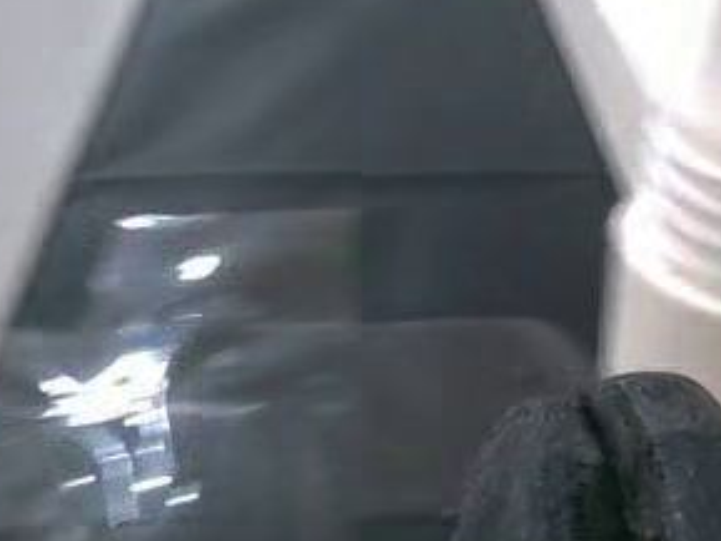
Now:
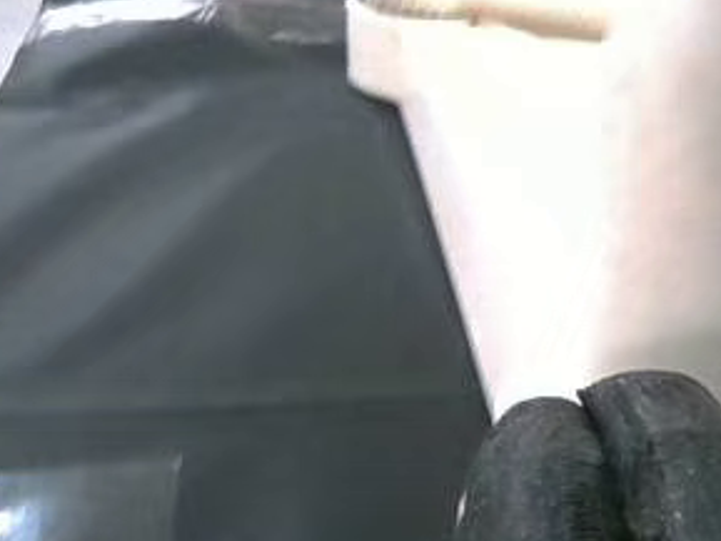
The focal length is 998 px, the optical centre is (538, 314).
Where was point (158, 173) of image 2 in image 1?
[312, 1]
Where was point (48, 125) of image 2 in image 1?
out of view
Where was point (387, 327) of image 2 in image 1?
[520, 119]
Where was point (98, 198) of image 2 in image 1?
[263, 20]
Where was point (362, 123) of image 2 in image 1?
out of view
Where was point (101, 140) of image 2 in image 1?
out of view
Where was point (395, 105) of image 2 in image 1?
out of view
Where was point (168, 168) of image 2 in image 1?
out of view
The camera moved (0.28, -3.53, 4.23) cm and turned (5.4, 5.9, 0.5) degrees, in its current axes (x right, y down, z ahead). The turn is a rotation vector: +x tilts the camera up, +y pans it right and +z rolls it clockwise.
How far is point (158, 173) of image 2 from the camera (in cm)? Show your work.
Match in image 1: (312, 1)
Lens distortion: small
Corrected for the turn = (312, 1) rotated by (-5.4, -5.9, -0.5) degrees = (206, 97)
Parallax in y = 97 - 173 = -76 px
Pixels from centre = 97 - 314 = -217 px
Depth = (focal length · move down - pixels from centre · move ahead) / parallax = (998 · (-3.53) - (-217) · 4.23) / (-76) = (-3522.94 - (-917.91)) / (-76) = -2605.03 / (-76) = 34.3 cm
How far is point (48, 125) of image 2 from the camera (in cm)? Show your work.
Match in image 1: out of view, so can't triangulate
Depth ≈ 36.3 cm
